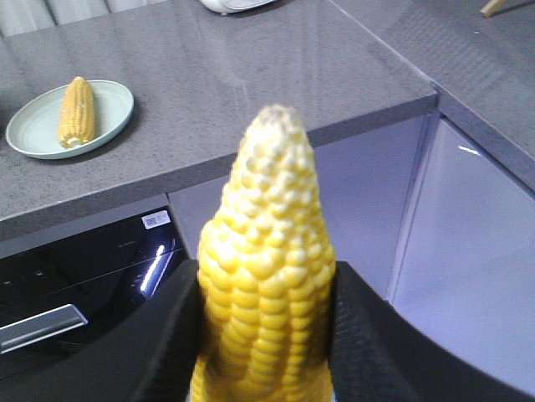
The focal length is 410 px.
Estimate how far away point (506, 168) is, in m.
0.58
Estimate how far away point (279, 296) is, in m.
0.10
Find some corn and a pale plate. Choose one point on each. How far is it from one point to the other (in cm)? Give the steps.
Corn: pixel (266, 253), depth ≈ 10.2 cm
Pale plate: pixel (32, 129), depth ≈ 68.5 cm
Offset in the image plane ≈ 40.2 cm
Depth offset = 68.5 − 10.2 = 58.3 cm
Total distance = √(offset in the image plane² + depth offset²) = √(40.2² + 58.3²) = 70.8 cm
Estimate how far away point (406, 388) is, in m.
0.06
